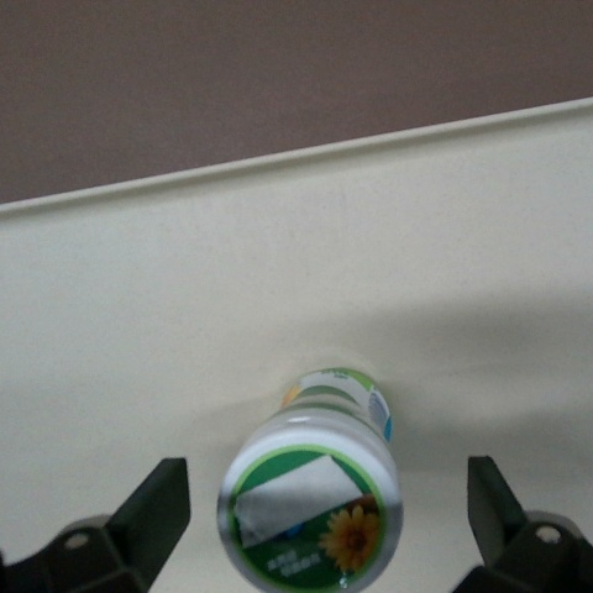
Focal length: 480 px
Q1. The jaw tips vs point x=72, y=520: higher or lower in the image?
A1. higher

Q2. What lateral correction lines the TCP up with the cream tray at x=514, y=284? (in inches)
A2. 3.1 in to the right

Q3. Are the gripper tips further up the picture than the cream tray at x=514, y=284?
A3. no

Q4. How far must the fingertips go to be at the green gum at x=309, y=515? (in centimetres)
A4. 2.1 cm

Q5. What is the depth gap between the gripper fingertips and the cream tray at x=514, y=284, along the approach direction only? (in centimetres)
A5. 6.4 cm

